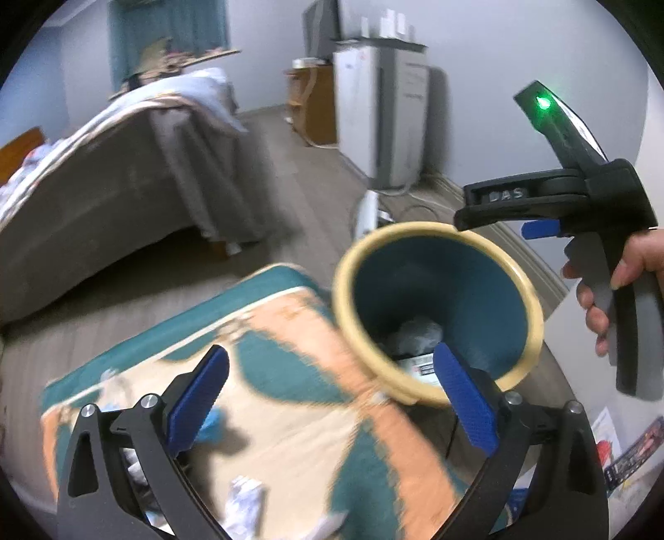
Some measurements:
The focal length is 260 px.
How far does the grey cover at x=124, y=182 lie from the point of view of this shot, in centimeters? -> About 44.7 centimeters.
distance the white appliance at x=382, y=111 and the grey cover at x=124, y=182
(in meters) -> About 0.818 meters.
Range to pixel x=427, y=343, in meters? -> About 0.420 meters.
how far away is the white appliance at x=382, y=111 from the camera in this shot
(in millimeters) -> About 738 millimeters.
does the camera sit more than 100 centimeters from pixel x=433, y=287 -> No.
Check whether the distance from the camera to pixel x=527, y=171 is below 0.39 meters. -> No.
